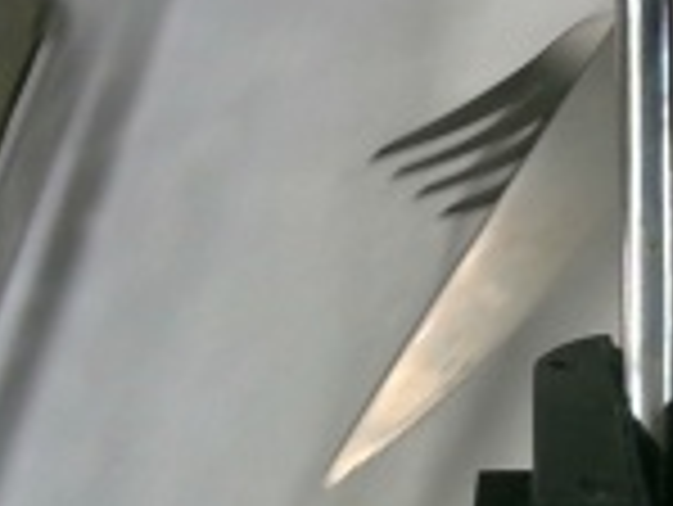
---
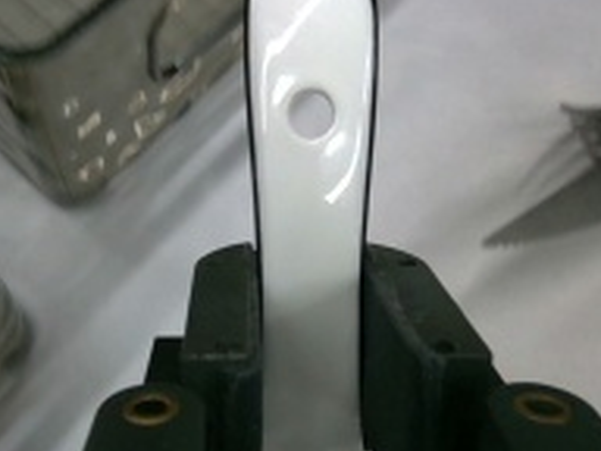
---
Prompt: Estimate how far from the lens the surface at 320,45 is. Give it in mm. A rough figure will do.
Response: 91

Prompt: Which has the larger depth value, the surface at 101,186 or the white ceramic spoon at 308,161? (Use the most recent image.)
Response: surface at 101,186

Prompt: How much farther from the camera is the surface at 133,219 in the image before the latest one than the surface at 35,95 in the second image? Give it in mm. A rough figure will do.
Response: 67

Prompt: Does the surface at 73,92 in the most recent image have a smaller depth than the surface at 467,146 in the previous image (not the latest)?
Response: yes

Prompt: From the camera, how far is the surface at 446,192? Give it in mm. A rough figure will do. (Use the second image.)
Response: 217

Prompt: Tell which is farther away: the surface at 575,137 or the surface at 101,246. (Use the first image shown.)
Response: surface at 101,246

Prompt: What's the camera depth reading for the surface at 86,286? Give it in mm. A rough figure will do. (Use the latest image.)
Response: 186

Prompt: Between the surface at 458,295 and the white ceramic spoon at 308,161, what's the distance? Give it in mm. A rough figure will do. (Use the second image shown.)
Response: 129

